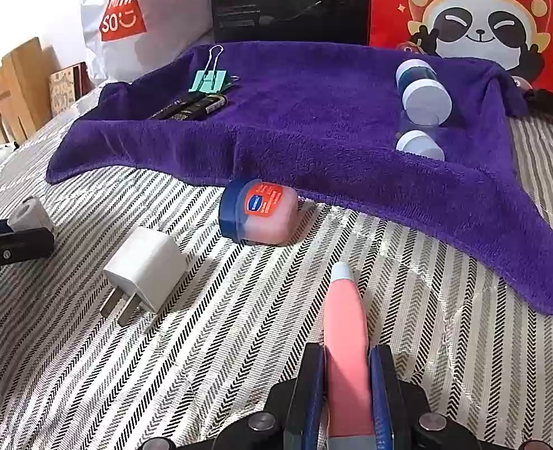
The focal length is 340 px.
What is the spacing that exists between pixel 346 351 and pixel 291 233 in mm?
71

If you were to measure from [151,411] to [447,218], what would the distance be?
0.506ft

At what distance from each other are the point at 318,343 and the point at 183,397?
0.058 m

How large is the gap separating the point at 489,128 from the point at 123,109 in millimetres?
308

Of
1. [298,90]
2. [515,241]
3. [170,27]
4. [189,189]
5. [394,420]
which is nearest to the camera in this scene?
[394,420]

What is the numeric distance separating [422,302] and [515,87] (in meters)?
0.240

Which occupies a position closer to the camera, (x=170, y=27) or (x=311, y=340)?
(x=311, y=340)

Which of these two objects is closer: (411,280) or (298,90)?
(411,280)

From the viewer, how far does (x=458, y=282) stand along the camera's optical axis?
5.31 inches

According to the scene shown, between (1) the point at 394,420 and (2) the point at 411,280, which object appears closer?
(1) the point at 394,420

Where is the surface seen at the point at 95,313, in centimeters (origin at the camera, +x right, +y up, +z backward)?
(-9.5, -4.0, -15.4)

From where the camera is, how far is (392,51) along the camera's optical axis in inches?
11.49

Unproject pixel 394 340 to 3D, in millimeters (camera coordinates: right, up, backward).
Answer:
(45, -45, -121)

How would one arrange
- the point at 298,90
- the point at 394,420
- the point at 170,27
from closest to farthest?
the point at 394,420
the point at 298,90
the point at 170,27

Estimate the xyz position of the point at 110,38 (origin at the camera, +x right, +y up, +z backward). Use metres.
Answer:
(-0.242, 0.259, -0.386)

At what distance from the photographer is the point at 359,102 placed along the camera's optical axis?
273 millimetres

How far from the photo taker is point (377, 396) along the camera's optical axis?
0.274 feet

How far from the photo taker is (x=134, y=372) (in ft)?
0.420

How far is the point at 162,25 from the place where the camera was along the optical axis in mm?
382

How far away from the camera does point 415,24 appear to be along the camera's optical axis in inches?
11.28

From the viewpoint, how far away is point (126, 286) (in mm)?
140

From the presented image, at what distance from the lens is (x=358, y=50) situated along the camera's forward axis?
30.7cm

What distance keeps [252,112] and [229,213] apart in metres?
0.146
